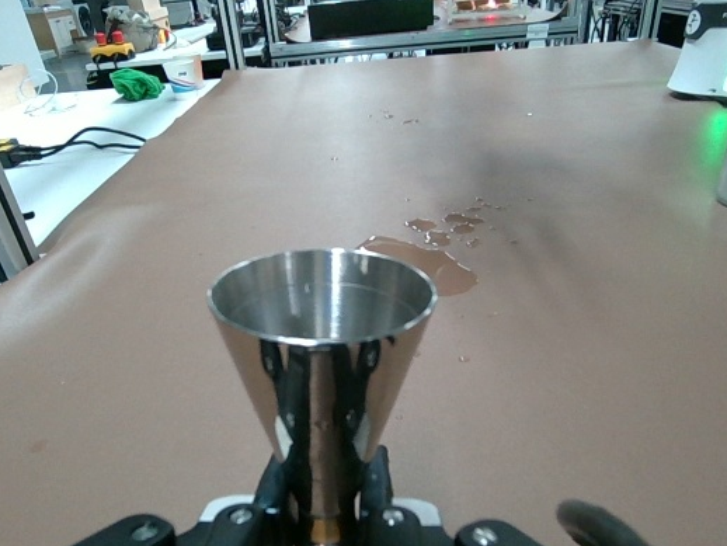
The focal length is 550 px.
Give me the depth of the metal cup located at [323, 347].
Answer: about 3.9 in
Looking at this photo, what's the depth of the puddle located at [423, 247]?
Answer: about 21.5 in
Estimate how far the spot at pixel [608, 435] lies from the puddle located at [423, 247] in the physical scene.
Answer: about 10.7 in
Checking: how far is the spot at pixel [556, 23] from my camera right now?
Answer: about 82.1 in
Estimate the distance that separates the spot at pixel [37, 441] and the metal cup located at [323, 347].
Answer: about 13.4 in
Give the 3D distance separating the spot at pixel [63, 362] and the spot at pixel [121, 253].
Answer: about 7.6 in
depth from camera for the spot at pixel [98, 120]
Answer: about 48.5 in
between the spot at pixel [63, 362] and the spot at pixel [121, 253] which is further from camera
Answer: the spot at pixel [121, 253]
